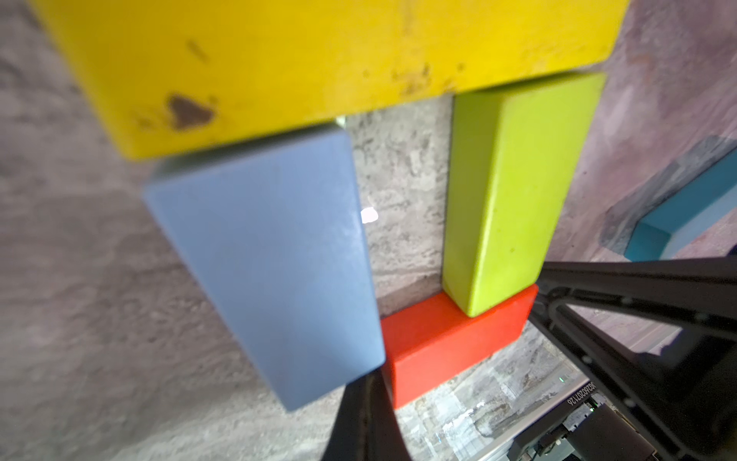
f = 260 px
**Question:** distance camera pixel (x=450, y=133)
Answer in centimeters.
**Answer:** Its depth is about 6.5 cm.

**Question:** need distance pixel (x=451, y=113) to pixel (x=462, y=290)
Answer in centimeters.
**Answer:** About 4.8 cm, straight-line.

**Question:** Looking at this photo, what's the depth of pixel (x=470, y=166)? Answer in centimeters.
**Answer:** 6.2 cm or so.

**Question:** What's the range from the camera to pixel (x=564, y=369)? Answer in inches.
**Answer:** Roughly 9.2 in.

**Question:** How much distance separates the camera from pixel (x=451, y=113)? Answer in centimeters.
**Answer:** The camera is 6.2 cm from pixel (x=451, y=113).

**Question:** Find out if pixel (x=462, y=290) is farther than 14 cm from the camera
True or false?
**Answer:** False.

